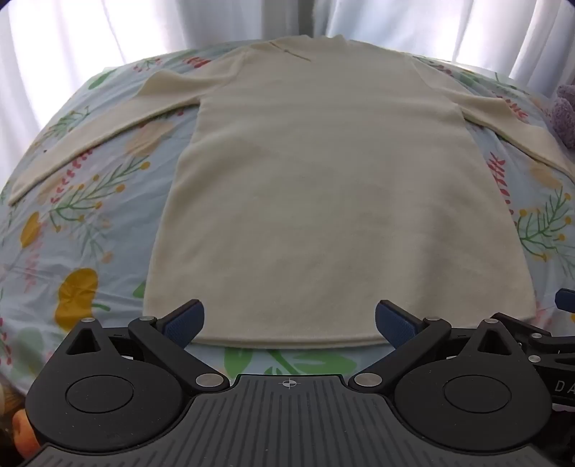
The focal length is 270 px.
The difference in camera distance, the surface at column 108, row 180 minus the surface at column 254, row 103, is -4.7 centimetres.
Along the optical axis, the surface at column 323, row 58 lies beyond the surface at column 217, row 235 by 16.3 centimetres.
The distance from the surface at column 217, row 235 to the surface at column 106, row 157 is 23.2 centimetres.
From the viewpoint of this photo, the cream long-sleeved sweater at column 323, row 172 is 26.2 centimetres away.
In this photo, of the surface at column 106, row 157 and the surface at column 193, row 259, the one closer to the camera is the surface at column 193, row 259.
